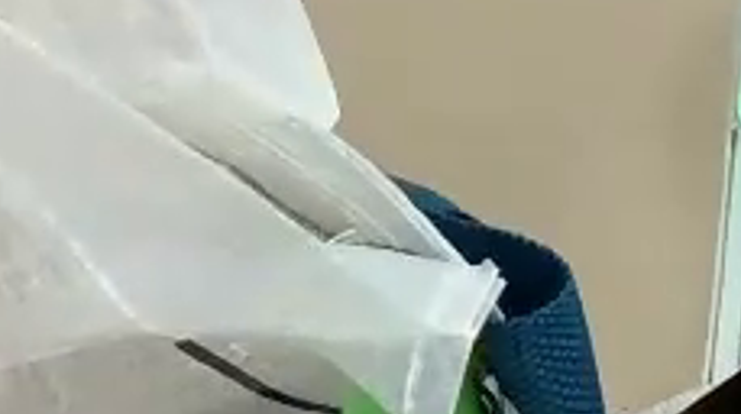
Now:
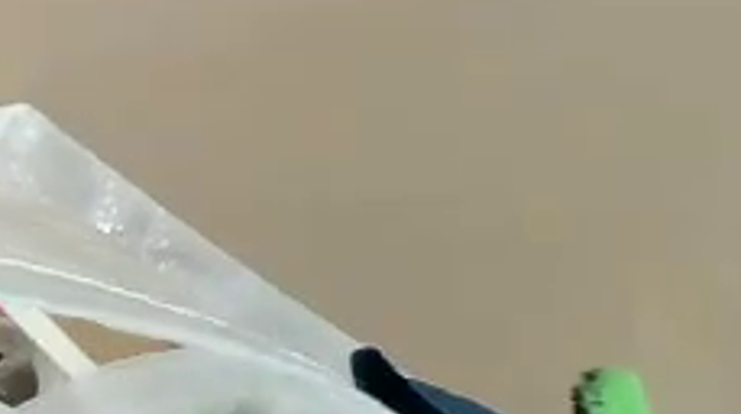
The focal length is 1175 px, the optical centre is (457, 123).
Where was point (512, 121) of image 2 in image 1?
[363, 46]
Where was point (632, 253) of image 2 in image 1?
[496, 172]
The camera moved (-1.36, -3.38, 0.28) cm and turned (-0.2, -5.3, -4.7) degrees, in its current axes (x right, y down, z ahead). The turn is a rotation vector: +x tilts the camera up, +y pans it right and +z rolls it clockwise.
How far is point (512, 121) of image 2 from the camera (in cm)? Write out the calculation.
Same point in image 1: (363, 46)
Lens distortion: small
With the camera's turn undone = (363, 46) rotated by (0.2, 5.3, 4.7) degrees = (479, 39)
Parallax in y = 39 - 121 = -82 px
Pixels from centre = 39 - 123 = -84 px
Depth = (focal length * move down - pixels from centre * move ahead) / parallax = (1175 * (-3.38) - (-84) * 0.28) / (-82) = (-3971.5 - (-23.52)) / (-82) = -3947.98 / (-82) = 48.1 cm
